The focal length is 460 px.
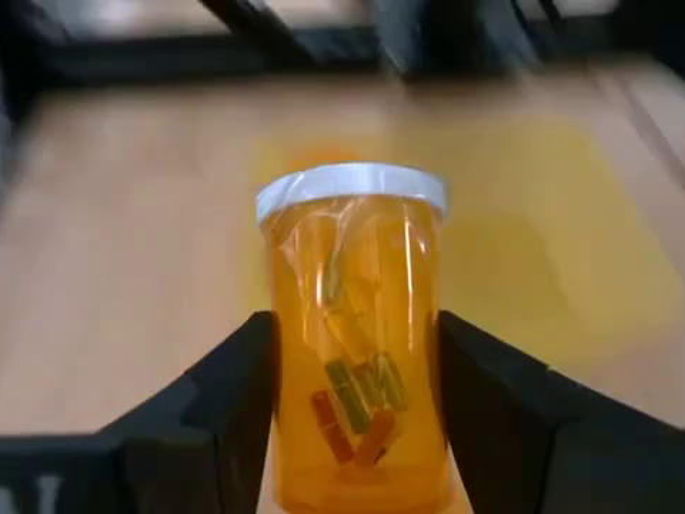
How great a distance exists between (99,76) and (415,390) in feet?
1.30

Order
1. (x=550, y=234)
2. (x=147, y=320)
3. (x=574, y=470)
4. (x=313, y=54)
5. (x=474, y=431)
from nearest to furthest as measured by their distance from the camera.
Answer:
(x=574, y=470)
(x=474, y=431)
(x=147, y=320)
(x=550, y=234)
(x=313, y=54)

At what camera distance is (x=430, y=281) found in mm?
102

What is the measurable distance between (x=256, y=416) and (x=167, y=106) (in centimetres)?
33.6

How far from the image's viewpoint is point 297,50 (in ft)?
1.25

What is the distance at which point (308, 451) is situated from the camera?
88 mm

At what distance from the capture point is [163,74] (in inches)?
14.83

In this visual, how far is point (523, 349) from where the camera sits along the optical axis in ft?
0.81

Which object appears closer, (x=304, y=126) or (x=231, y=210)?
(x=231, y=210)

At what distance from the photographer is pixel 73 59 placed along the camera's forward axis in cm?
36.7

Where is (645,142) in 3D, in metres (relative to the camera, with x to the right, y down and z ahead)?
(0.218, -0.083, 0.345)

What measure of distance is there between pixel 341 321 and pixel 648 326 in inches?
9.22

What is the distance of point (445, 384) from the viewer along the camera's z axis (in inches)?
3.68

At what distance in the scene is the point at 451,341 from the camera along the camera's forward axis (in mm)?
91

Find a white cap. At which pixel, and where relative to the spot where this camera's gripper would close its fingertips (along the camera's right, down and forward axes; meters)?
(353, 182), offset (-0.002, -0.034, -0.012)

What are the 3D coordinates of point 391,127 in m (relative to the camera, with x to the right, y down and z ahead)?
(0.036, -0.096, 0.348)

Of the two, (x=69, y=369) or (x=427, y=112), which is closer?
(x=69, y=369)

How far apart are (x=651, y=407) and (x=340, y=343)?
0.696 ft
